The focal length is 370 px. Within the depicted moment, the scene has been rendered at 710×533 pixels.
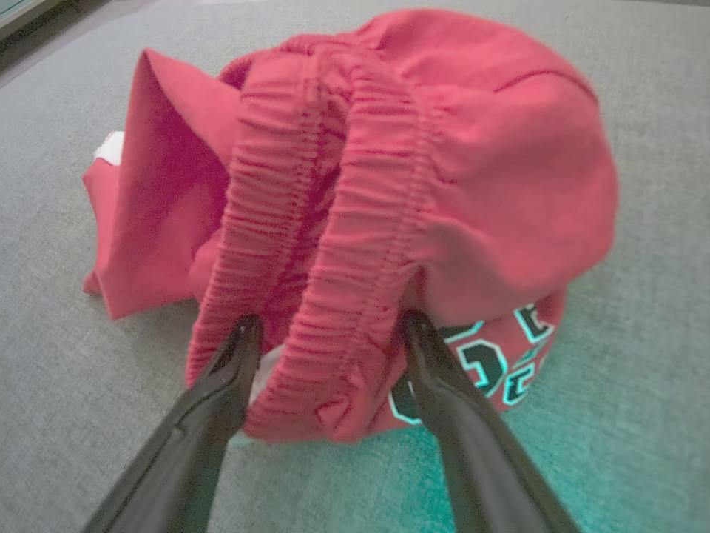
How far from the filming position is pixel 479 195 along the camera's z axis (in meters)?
0.088

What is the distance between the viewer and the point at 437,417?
0.080 metres

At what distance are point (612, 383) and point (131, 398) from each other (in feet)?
0.543

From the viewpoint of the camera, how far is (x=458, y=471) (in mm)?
69

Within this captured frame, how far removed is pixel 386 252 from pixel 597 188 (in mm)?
57

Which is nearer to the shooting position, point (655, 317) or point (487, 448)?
point (487, 448)

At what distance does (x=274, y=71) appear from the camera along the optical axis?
0.271 ft

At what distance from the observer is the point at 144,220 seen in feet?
0.359

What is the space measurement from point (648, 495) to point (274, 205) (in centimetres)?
12.0

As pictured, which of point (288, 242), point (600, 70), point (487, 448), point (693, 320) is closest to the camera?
point (487, 448)

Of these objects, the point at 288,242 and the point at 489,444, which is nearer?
the point at 489,444

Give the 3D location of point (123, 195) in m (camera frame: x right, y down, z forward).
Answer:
(-0.069, -0.021, 0.106)

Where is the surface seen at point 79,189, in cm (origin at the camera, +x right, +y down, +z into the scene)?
(-17.2, -4.9, 21.6)

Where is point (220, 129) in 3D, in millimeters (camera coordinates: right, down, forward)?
(-33, -33, 89)

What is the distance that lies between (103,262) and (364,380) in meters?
0.091

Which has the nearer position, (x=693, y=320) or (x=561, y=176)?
(x=561, y=176)

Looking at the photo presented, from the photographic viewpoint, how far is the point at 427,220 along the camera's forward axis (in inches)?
3.25

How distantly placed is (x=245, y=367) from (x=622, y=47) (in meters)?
0.257

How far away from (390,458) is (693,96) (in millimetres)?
208

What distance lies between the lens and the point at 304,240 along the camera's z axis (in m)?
0.094

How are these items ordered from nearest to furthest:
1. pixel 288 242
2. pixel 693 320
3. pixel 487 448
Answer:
pixel 487 448
pixel 288 242
pixel 693 320

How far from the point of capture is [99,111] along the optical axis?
274 millimetres

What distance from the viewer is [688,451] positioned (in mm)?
95
